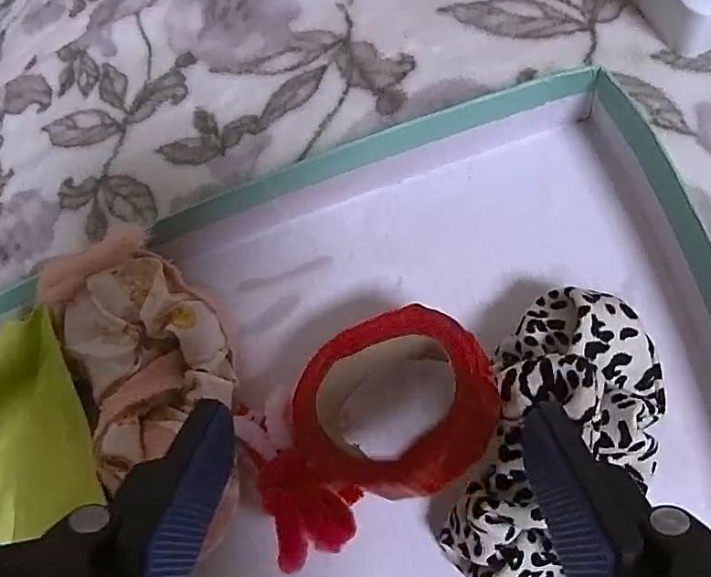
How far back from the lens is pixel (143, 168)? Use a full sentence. The z-distance from the camera to pixel (143, 168) is 9.4 inches.
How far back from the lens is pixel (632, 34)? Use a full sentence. The z-distance from the camera to pixel (632, 34) is 7.8 inches.
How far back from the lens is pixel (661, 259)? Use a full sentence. The z-distance from the camera to pixel (661, 259) is 6.6 inches.
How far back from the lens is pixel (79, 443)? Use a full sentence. The z-distance from the camera to pixel (79, 443) is 6.1 inches.
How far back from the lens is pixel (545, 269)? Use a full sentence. The z-distance from the camera to pixel (545, 269) is 7.1 inches.
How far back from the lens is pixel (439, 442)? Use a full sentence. The z-distance from the camera to pixel (439, 442) is 5.5 inches.
